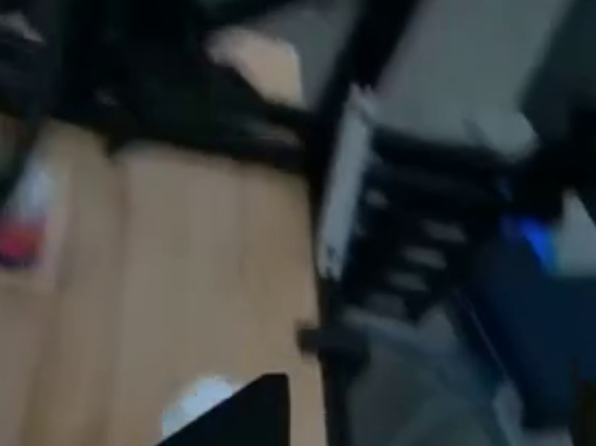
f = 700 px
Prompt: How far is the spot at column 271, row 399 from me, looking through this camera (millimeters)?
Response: Roughly 94 millimeters

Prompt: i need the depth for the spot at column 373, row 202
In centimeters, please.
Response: Roughly 65.2 centimeters

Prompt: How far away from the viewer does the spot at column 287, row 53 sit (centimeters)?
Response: Roughly 75.8 centimeters

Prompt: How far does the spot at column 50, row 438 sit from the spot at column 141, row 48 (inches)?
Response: Roughly 9.5 inches

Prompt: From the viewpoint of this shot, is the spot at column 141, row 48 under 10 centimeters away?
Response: No

